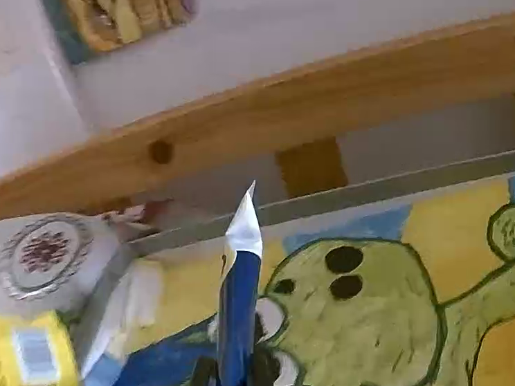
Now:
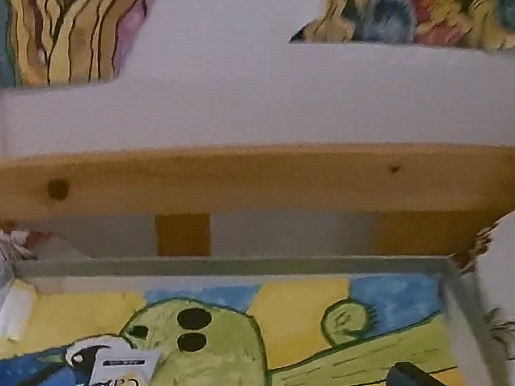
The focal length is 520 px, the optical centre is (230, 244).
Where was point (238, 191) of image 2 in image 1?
[359, 104]
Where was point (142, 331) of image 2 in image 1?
[289, 286]
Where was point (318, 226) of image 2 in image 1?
[456, 123]
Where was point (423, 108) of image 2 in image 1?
out of view
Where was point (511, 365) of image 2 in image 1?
out of view
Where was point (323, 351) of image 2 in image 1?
[496, 270]
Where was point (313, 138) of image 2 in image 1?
[424, 26]
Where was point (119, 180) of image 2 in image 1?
[225, 124]
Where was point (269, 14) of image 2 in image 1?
out of view
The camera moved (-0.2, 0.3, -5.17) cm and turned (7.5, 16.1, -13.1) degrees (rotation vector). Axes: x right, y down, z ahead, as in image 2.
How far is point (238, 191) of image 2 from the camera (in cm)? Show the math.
Same point in image 1: (359, 104)
Lens distortion: too large to triangulate
Depth by eye ~ 42.7 cm
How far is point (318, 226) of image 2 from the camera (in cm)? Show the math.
Same point in image 1: (456, 123)
Lens distortion: too large to triangulate
Depth by eye ~ 43.0 cm
